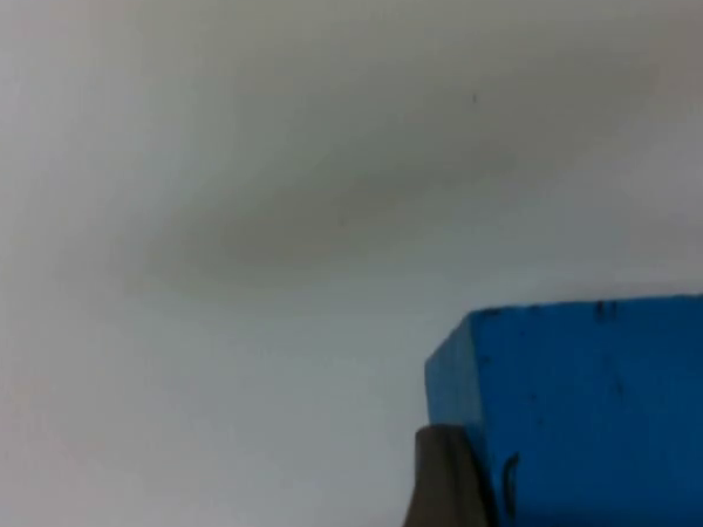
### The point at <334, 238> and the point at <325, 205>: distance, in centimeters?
0.9 cm

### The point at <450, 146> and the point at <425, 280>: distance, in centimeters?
3.3 cm

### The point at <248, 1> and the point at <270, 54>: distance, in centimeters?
1.6 cm

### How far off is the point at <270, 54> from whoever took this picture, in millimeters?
183 mm

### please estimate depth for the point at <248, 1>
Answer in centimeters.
18.7 cm

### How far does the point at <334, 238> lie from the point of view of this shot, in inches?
6.7 in

